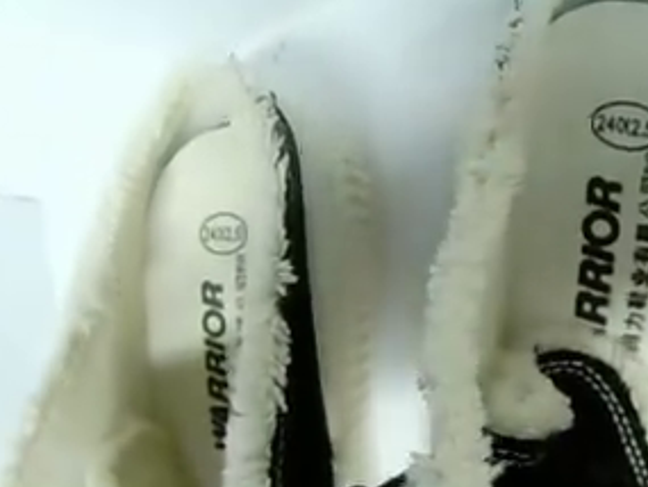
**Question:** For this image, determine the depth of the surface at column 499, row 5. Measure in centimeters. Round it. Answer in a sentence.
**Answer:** The surface at column 499, row 5 sits 13 centimeters from the camera.

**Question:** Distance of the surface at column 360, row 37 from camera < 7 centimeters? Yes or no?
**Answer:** No.

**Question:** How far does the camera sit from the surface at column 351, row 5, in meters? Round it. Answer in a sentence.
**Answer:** The surface at column 351, row 5 lies at roughly 0.15 meters from the camera.

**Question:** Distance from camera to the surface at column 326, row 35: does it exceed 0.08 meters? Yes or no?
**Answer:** Yes.

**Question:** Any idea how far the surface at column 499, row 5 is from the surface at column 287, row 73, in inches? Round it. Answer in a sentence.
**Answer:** The distance from the surface at column 499, row 5 to the surface at column 287, row 73 is 3 inches.

